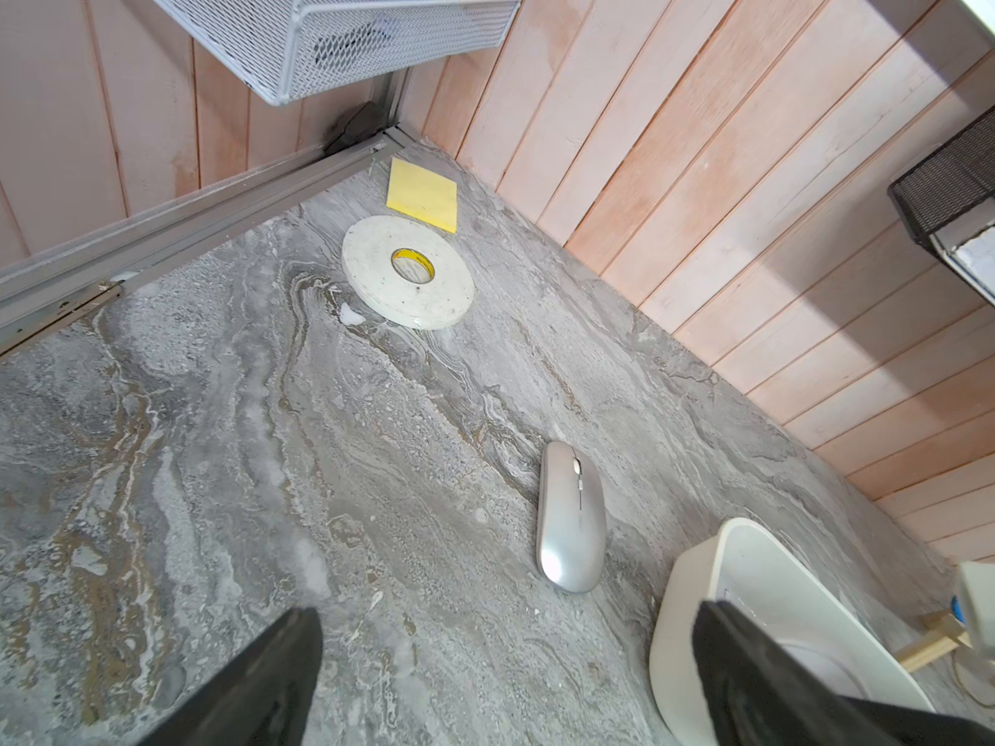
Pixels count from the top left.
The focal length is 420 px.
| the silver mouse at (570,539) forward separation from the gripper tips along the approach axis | 15.4 centimeters |
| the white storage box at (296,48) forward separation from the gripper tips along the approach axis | 18.3 centimeters |
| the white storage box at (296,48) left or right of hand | left |
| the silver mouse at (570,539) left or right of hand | right |
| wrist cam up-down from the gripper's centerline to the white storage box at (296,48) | 13.1 centimeters up |
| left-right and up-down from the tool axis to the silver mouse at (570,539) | 4.4 centimeters right, then 13.9 centimeters down |
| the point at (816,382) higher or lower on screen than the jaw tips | higher |
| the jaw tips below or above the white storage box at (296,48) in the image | below |
